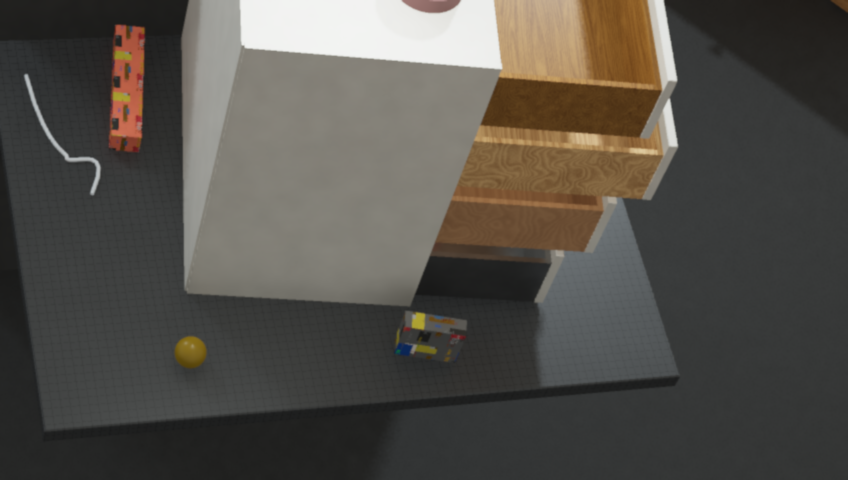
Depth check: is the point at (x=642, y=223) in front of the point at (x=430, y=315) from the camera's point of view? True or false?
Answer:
false
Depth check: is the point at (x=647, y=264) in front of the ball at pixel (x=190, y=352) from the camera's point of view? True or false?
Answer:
false
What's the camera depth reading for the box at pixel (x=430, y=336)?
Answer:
10.0 feet
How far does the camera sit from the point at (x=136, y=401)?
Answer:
9.7 feet
